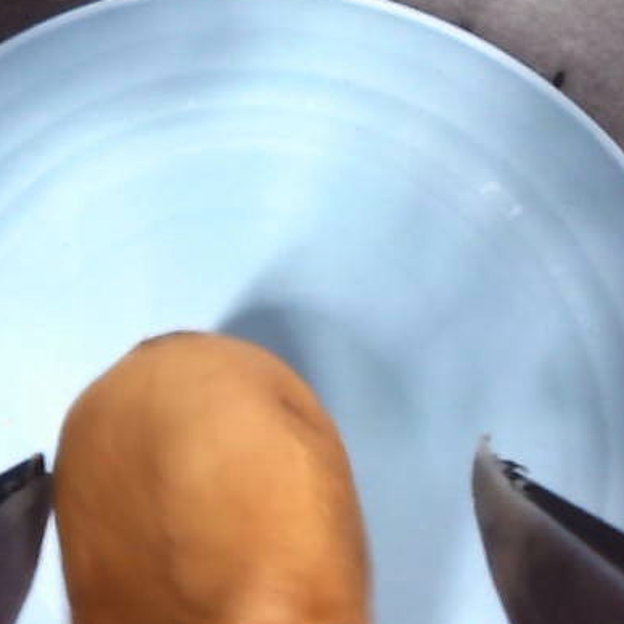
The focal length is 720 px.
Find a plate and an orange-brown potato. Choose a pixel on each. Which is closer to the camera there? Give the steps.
Plate: pixel (307, 171), depth ≈ 16.5 cm
Orange-brown potato: pixel (211, 528), depth ≈ 11.1 cm
Comparison: 11.1 < 16.5
Answer: orange-brown potato
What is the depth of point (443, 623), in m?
0.165
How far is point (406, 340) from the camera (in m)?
0.165
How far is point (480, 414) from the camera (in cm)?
16.3
